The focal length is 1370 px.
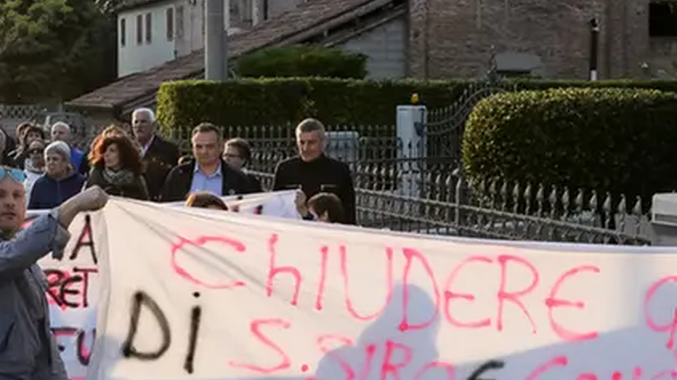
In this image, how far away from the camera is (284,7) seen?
4344 centimetres

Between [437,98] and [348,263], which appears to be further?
[437,98]

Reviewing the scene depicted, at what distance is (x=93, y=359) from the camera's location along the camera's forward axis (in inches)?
237

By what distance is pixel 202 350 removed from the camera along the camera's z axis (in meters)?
5.92

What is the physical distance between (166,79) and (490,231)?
23.8 m

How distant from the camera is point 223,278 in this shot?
6010 millimetres

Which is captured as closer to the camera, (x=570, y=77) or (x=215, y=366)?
(x=215, y=366)

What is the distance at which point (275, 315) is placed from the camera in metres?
5.88

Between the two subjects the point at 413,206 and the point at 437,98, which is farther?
the point at 437,98

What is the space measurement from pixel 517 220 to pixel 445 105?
16.9 metres

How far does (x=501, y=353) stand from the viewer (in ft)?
18.2

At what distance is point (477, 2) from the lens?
3339 cm

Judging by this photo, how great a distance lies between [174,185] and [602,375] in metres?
4.56

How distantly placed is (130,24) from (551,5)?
24.5 m

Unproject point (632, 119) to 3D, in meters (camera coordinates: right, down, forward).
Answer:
(3.57, -0.86, 16.57)

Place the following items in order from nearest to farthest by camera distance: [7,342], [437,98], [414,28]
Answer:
[7,342]
[437,98]
[414,28]

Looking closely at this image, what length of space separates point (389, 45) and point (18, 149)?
18860 millimetres

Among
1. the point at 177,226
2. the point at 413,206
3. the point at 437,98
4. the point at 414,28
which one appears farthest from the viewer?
the point at 414,28

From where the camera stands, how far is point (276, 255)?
19.6ft

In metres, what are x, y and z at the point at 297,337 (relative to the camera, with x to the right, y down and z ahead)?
(-0.17, 0.63, 5.83)

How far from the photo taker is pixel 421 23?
32866 mm

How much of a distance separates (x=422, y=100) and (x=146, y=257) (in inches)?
785

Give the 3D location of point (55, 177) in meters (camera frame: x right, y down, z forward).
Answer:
(-1.92, -0.09, 9.29)
